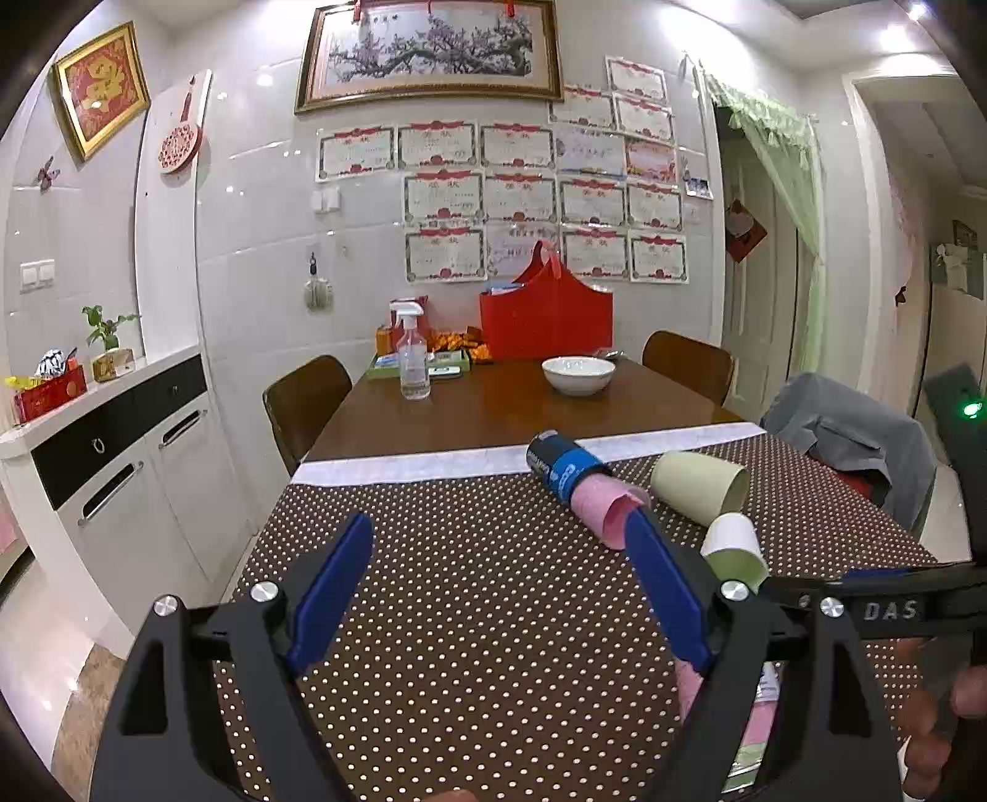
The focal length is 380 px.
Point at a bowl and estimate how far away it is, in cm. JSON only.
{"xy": [598, 377], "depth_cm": 78.3}
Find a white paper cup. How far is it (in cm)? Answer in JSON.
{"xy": [701, 485], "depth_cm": 36.0}
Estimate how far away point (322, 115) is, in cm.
92.8
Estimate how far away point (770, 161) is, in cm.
116.3
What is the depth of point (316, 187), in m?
1.032
